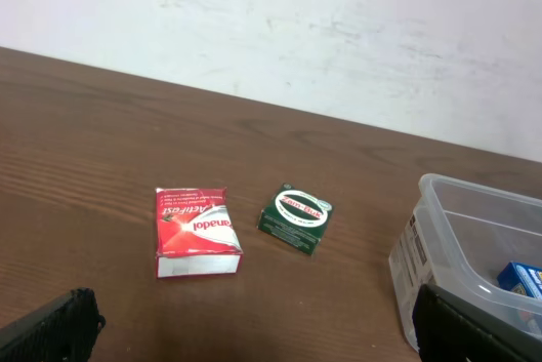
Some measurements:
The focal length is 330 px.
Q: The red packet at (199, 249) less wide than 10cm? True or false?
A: true
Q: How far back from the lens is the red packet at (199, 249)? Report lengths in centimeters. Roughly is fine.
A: 27
